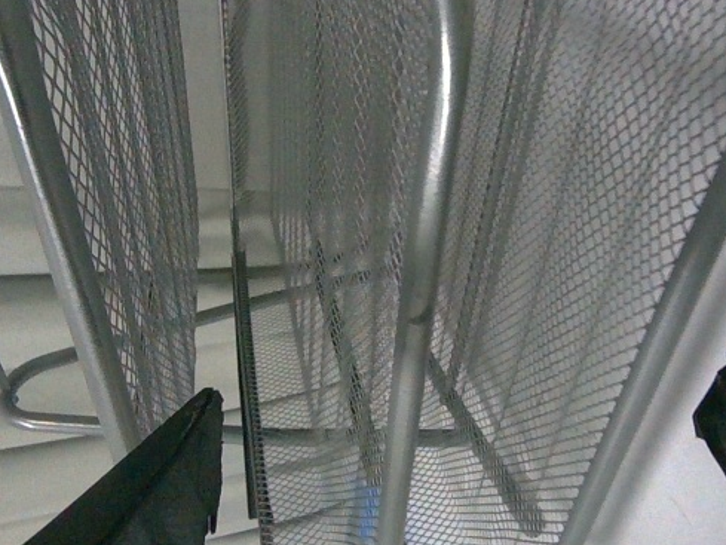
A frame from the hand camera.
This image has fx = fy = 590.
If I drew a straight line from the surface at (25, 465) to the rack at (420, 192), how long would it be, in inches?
Looks like 23.0 in.

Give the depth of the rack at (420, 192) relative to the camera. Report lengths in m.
About 0.086 m.

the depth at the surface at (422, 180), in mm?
The depth is 85 mm.

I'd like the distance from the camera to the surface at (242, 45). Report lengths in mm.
388 mm, roughly.

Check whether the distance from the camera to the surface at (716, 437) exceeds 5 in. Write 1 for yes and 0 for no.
0

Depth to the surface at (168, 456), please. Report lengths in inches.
Depth: 3.3 in.

